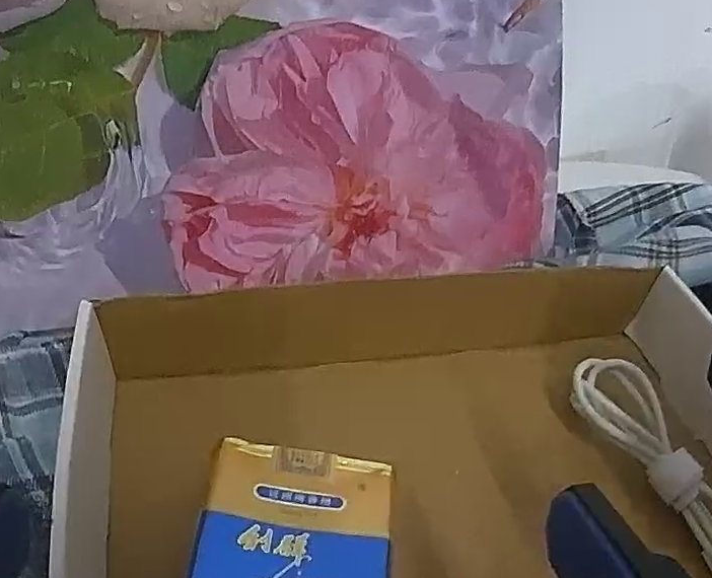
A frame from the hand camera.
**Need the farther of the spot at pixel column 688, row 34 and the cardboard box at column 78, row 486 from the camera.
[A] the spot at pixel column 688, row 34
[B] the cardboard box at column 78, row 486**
[A] the spot at pixel column 688, row 34

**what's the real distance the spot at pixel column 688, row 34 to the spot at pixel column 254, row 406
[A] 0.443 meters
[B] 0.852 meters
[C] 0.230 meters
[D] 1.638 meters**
[A] 0.443 meters

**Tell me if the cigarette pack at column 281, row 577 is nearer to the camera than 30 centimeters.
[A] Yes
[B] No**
[A] Yes

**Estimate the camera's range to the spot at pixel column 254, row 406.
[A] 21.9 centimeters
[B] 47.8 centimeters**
[A] 21.9 centimeters

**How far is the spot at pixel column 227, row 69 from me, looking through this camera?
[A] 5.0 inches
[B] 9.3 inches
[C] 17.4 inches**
[B] 9.3 inches

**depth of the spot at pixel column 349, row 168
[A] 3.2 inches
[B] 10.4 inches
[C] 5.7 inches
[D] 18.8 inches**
[B] 10.4 inches

